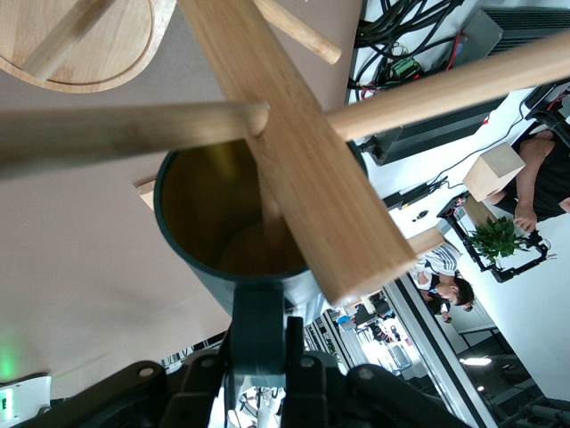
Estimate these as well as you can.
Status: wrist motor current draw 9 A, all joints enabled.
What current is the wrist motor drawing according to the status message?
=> 9 A
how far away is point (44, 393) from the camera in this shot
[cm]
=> Around 101.6 centimeters.
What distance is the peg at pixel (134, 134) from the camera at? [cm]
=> Around 6.4 centimeters.
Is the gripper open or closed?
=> The gripper looks closed on the mug's handle.
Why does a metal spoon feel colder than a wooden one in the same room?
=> Metal conducts heat away from your hand faster than wood does.
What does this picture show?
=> A black gripper is at the handle of a dark mug beside a wooden rack with pegs, with people and equipment in the room behind.
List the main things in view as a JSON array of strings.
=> ["wooden rack with pegs", "dark mug", "round wooden base", "black gripper", "black cables", "green plant", "people in the background"]
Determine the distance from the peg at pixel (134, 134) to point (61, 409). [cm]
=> Around 8.0 centimeters.
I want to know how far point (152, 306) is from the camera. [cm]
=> Around 92.9 centimeters.
